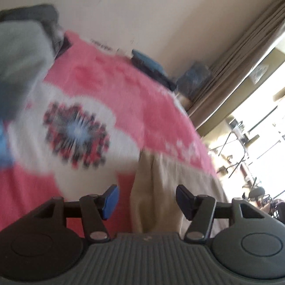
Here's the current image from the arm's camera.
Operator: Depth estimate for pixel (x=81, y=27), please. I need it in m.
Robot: 1.162 m
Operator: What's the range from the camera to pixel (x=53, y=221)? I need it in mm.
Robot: 62 mm
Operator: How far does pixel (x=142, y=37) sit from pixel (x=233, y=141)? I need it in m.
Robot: 1.613 m
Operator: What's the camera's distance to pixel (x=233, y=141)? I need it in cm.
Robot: 187.2 cm
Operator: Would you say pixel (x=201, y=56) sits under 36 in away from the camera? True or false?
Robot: false
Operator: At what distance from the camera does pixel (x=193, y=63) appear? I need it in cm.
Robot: 158.0 cm
